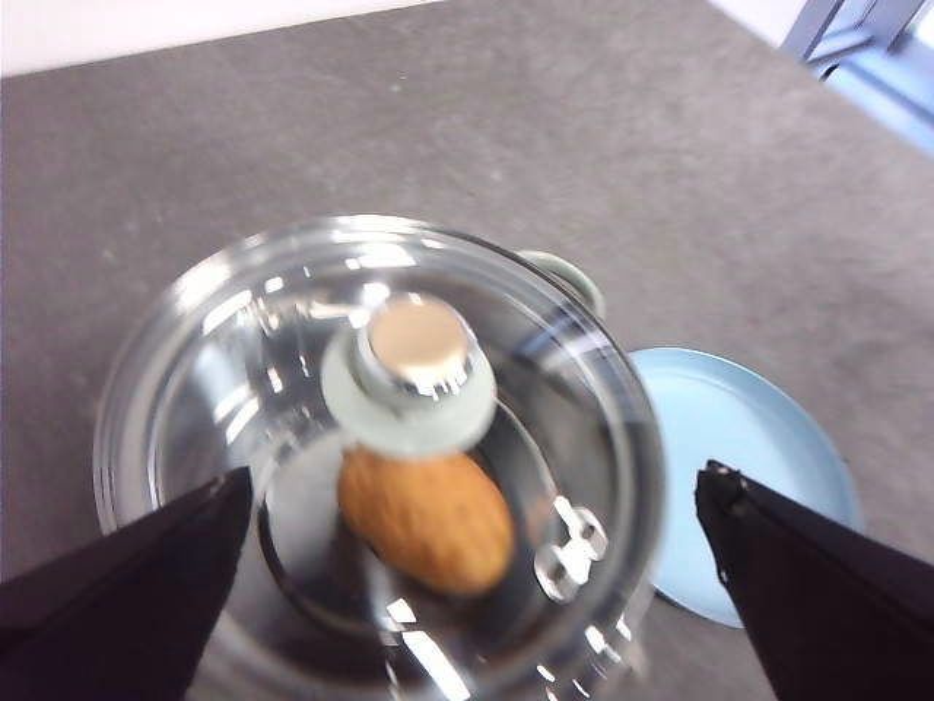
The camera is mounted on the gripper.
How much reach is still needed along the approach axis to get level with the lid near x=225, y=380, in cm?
The lid near x=225, y=380 is 17.1cm ahead.
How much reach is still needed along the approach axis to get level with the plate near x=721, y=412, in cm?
The plate near x=721, y=412 is 34.4cm ahead.
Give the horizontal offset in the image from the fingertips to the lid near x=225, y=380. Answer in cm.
About 11.8cm to the left, I think.
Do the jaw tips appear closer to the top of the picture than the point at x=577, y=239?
No.
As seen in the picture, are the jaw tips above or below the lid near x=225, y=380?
In the picture, the jaw tips are below the lid near x=225, y=380.
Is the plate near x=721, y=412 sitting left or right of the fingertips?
Right.
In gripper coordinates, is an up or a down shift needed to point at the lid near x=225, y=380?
To aim directly at the lid near x=225, y=380, the end effector must shift, in its own frame, down.
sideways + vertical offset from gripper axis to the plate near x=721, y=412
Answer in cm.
The gripper should go 18.6cm to the right and 15.0cm down.
